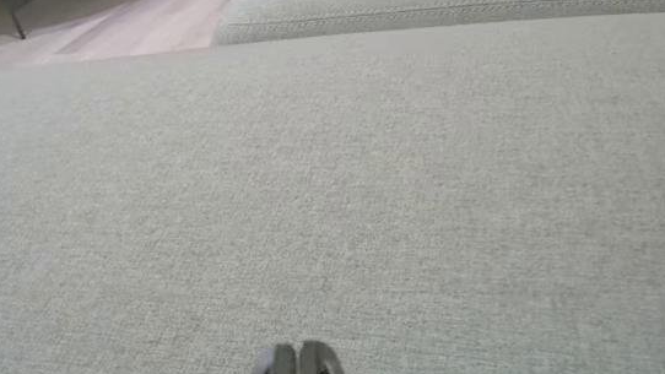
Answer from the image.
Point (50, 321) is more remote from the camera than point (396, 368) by 0.040m.
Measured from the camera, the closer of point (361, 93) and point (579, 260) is point (579, 260).
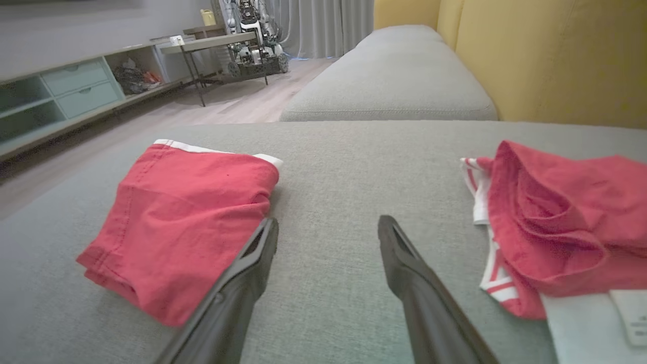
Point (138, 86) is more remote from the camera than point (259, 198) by 1.743m.
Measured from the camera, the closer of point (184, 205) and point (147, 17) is point (184, 205).
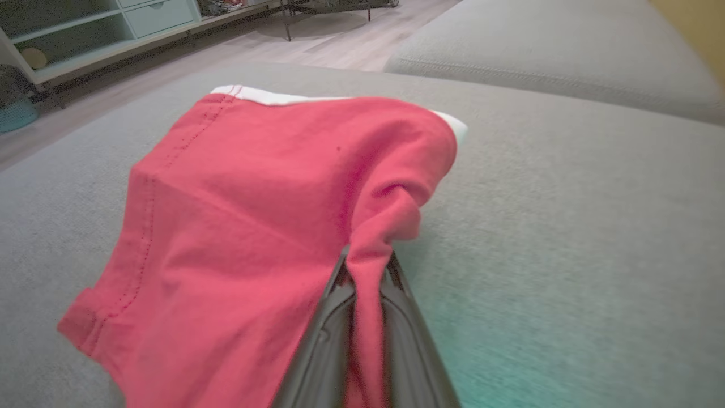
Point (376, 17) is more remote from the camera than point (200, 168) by 2.046m.
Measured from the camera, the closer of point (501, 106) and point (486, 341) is point (486, 341).
